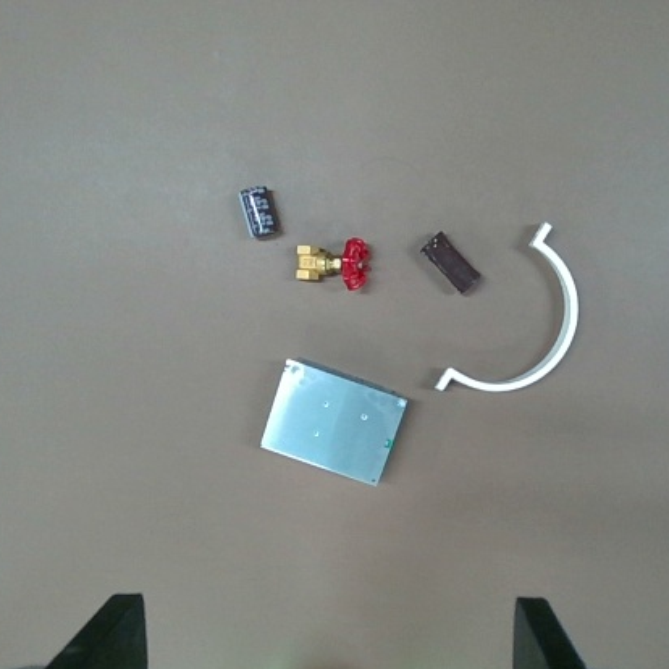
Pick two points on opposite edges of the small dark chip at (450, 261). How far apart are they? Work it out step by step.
Real size ≈ 6.3 cm
Endpoints: (430, 240), (473, 285)
Size in the image = √((473 - 430)² + (285 - 240)²) = 62 px
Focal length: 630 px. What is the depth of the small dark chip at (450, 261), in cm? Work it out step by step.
Depth = focal length · real size / size in the image = 630 · 6.3 / 62 = 64.0 cm
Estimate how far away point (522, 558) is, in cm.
70.2
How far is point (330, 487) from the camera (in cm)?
69.9
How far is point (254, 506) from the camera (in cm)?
70.8
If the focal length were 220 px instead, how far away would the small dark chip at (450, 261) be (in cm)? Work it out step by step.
Depth = focal length · real size / size in the image = 220 · 6.3 / 62 = 22.4 cm
